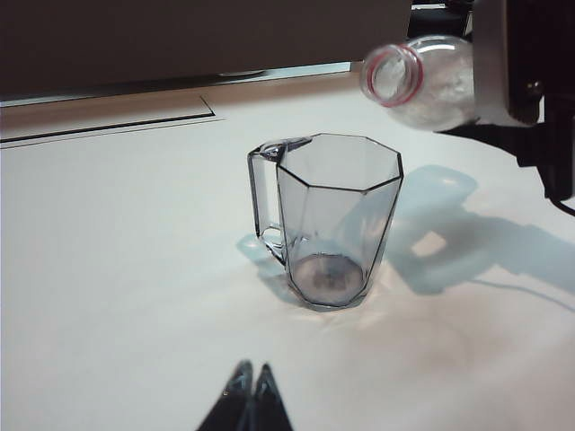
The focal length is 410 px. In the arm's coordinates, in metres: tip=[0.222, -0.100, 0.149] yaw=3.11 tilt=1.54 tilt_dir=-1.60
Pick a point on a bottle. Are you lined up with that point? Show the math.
Bottle: pixel (420, 78)
Where the gripper would land if it went straight down: below the picture
Gap right in the picture ≈ 0.079 m
Gap up in the picture ≈ 0.185 m
Picture right, in the arm's axes = (cos(yaw), sin(yaw)) = (cos(3.11), sin(3.11)) = (-1.000, 0.032)
Picture up, in the arm's axes = (-sin(yaw), cos(yaw)) = (-0.032, -1.000)
Move = gap right × picture right + gap up × picture up = 0.079 × (-1.000, 0.032) + 0.185 × (-0.032, -1.000) = (-0.085, -0.182) m
New position = tip + move = (0.222, -0.100) + (-0.085, -0.182) = (0.137, -0.282) m
Length of the move = √((-0.085)² + (-0.182)²) = 0.201 m
Lined up (within 0.02 m)? 0.201 ≥ 0.02, so no
